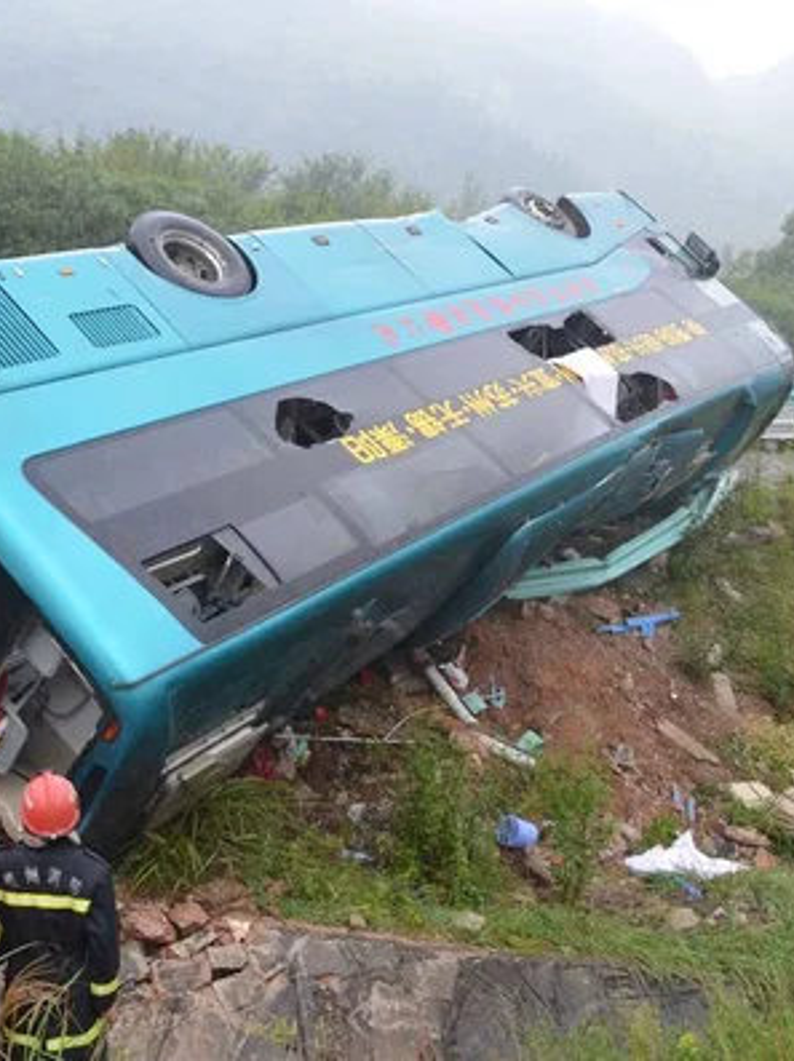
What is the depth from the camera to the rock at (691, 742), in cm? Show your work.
Edge pixels: (656, 720), (716, 765)
Actual size across the line of sight ≈ 41.9 cm
Apparent size = sqrt((716 - 656)^2 + (765 - 720)^2) = 75 px
Focal length ≈ 1170 px
Depth = focal length * actual size / apparent size = 1170 * 41.9 / 75 = 653.6 cm
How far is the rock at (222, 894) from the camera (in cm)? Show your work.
Edge pixels: (194, 900), (249, 890)
Actual size across the line of sight ≈ 19.5 cm
Apparent size = sqrt((249 - 194)^2 + (900 - 890)^2) = 56 px
Depth = focal length * actual size / apparent size = 1170 * 19.5 / 56 = 407.4 cm
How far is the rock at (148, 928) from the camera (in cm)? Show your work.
Edge pixels: (121, 925), (174, 925)
Actual size across the line of sight ≈ 17.2 cm
Apparent size = 174 - 121 = 53 px
Depth = focal length * actual size / apparent size = 1170 * 17.2 / 53 = 379.7 cm
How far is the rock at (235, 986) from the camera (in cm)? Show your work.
Edge pixels: (218, 1001), (262, 975)
Actual size across the line of sight ≈ 16.1 cm
Apparent size = sqrt((262 - 218)^2 + (1001 - 975)^2) = 51 px
Depth = focal length * actual size / apparent size = 1170 * 16.1 / 51 = 369.4 cm
